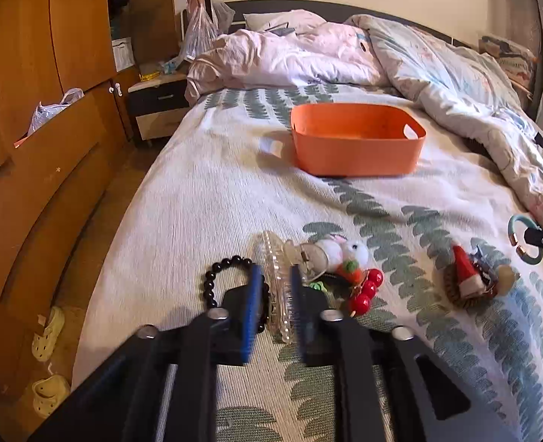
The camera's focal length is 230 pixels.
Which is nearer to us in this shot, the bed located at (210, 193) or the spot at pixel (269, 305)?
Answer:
spot at pixel (269, 305)
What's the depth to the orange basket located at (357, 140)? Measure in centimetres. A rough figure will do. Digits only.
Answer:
26
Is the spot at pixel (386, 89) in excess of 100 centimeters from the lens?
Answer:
no
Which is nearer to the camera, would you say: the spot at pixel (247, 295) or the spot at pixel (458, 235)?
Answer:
spot at pixel (247, 295)
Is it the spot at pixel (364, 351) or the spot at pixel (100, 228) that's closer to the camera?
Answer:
spot at pixel (364, 351)
